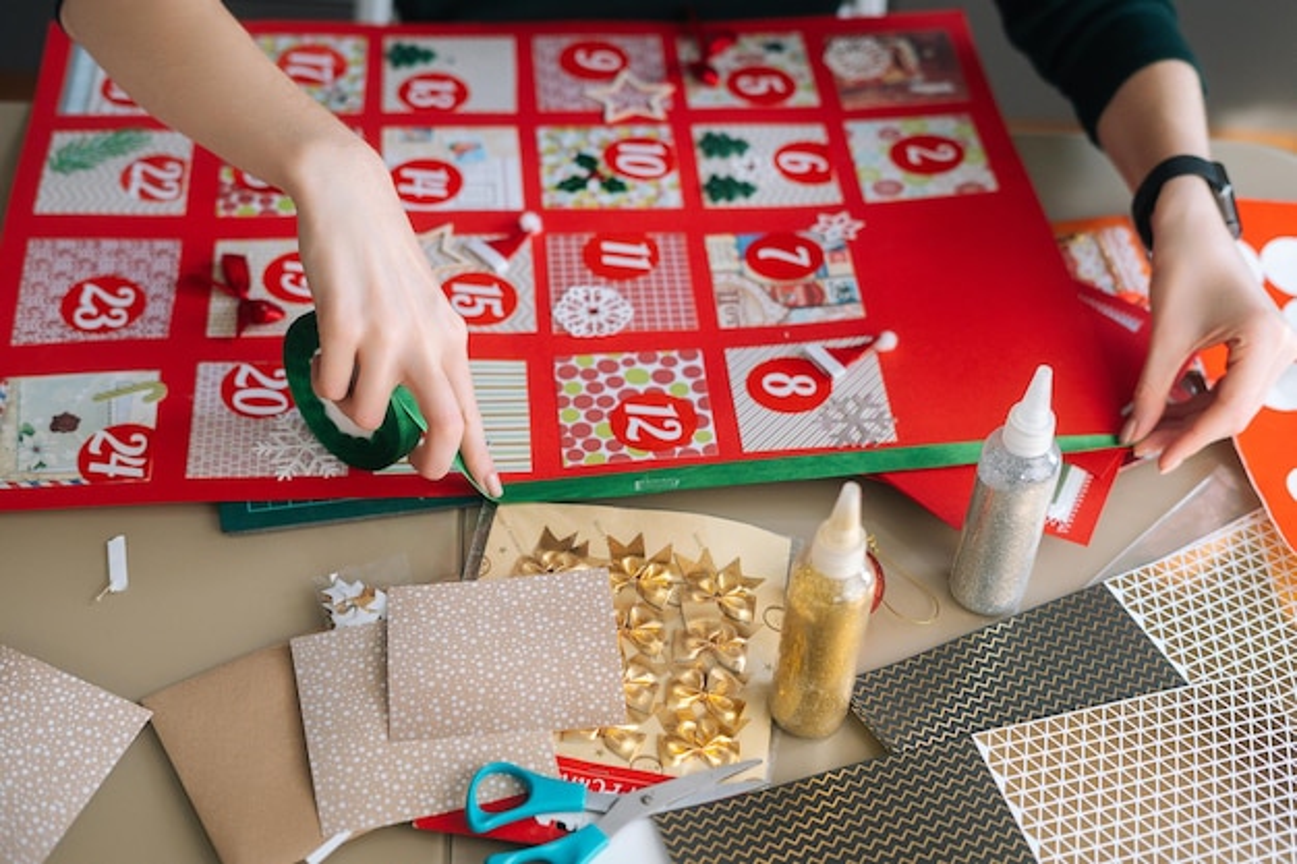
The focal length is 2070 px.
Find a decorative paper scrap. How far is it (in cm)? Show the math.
Position in the image: (1014, 672)
Opposite edges: (856, 713), (1146, 639)
Size in the image = √((1146 - 856)² + (713 - 639)²) = 299 px
Real size ≈ 14.2 cm
Distance from the camera = focal length × real size / size in the image = 2070 × 14.2 / 299 = 98.3 cm
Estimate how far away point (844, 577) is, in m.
0.887
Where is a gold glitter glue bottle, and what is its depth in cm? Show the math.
Position in the image: (823, 624)
Opposite edges: (802, 736), (852, 483)
Size in the image = √((852 - 802)² + (736 - 483)²) = 258 px
Real size ≈ 11.3 cm
Distance from the camera = focal length × real size / size in the image = 2070 × 11.3 / 258 = 90.7 cm
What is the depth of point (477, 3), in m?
1.352
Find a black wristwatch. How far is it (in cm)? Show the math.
Position in the image: (1177, 170)
Opposite edges: (1132, 199), (1233, 187)
Size in the image = √((1233 - 1132)² + (199 - 187)²) = 102 px
Real size ≈ 5.6 cm
Distance from the camera = focal length × real size / size in the image = 2070 × 5.6 / 102 = 113.6 cm
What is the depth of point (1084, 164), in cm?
124.0
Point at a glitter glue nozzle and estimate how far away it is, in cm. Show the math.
Position in the image: (840, 537)
Opposite edges: (831, 577), (852, 483)
Size in the image = √((852 - 831)² + (577 - 483)²) = 96 px
Real size ≈ 4.0 cm
Distance from the camera = focal length × real size / size in the image = 2070 × 4.0 / 96 = 86.2 cm
